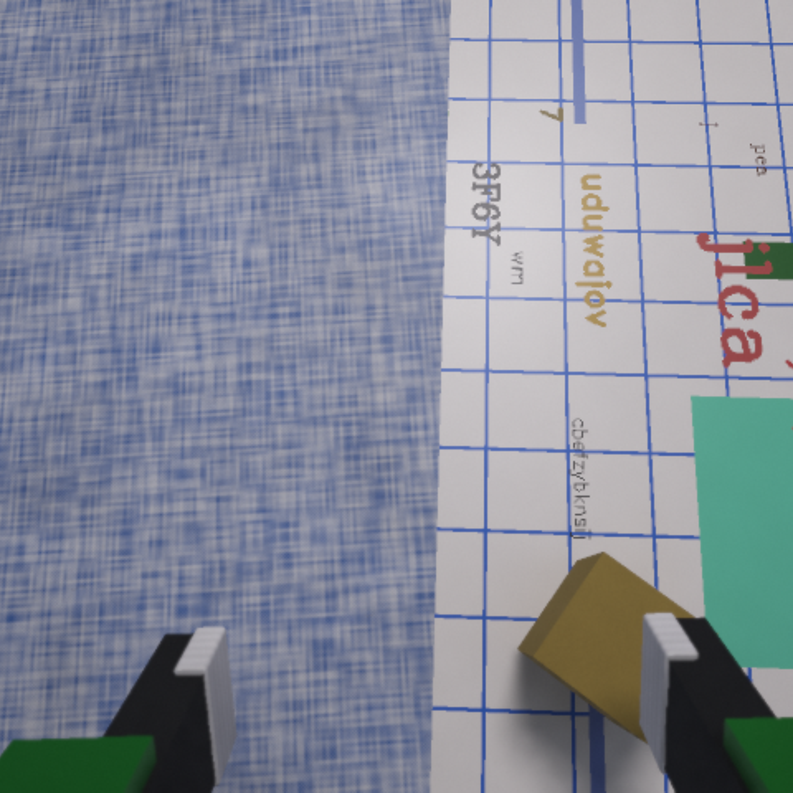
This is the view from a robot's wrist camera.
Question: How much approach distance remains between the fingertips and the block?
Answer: 2.9 cm

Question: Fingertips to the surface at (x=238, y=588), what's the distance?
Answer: 9.2 cm

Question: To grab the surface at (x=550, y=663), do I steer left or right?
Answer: right

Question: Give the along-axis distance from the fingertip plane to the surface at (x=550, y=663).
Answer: 2.6 cm

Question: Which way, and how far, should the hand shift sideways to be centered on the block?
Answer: 4.1 cm right

